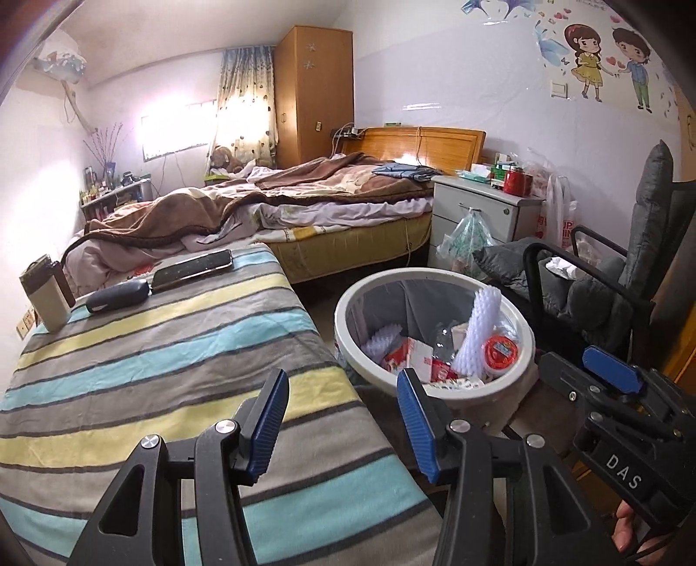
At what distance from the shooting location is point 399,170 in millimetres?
1135

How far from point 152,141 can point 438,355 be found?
3148mm

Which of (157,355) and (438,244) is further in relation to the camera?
(438,244)

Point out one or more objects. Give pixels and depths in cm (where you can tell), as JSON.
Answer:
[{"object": "phone", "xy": [194, 270], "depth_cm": 41.3}, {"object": "small box", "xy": [46, 296]}, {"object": "striped bed", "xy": [152, 357], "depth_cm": 25.1}, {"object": "dark case", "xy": [118, 296], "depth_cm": 32.9}]

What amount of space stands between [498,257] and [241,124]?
284.6 centimetres

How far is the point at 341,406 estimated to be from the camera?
21.2 centimetres

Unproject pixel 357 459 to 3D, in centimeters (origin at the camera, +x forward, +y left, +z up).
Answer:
(17.1, -0.9, -11.1)

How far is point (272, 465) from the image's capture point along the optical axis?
16.4 centimetres

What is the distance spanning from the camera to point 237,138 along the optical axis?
2.285m

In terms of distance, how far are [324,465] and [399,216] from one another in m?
1.015

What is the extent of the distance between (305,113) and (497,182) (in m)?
1.818

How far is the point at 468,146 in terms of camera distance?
1.110 meters

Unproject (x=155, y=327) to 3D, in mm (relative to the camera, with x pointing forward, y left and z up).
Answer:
(297, 258, -29)

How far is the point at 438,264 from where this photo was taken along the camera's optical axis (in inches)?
43.53

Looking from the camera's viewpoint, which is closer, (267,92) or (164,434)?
(164,434)

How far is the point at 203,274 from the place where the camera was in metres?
0.408

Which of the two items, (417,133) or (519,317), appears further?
(417,133)

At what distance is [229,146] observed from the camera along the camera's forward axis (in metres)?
2.282
